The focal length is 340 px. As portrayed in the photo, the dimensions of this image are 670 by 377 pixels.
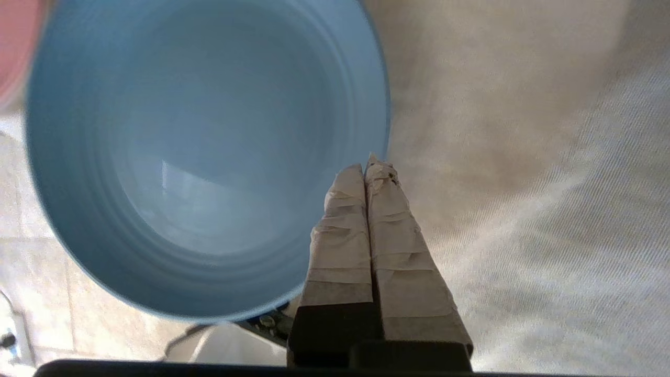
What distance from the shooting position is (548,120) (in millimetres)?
130

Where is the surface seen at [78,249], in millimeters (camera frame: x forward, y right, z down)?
(182, -140, 33)

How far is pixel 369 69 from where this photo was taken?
0.492ft

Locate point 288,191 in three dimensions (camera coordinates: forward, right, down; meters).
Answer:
(0.181, -0.026, 0.001)

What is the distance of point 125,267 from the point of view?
0.19 m

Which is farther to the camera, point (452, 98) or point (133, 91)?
point (133, 91)

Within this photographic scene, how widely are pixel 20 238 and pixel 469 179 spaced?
4.582ft

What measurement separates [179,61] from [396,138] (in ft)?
0.42

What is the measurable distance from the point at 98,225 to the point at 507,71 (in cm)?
22.3

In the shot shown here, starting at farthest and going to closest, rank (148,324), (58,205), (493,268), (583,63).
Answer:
(148,324)
(58,205)
(493,268)
(583,63)

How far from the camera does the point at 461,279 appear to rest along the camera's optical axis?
0.504 feet

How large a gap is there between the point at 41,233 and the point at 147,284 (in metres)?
1.16

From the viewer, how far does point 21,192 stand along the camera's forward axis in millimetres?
1035

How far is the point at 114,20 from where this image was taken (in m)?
0.18

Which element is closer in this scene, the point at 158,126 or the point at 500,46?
the point at 500,46

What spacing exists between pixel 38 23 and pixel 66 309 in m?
1.13

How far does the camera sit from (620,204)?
12.2 centimetres

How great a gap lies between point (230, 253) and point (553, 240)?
0.515 feet

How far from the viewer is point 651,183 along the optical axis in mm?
117

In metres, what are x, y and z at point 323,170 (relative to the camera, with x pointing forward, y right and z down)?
(0.173, -0.007, -0.010)

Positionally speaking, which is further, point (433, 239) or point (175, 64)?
point (175, 64)

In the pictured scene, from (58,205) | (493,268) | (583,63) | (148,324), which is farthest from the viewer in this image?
(148,324)

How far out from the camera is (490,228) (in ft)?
0.47
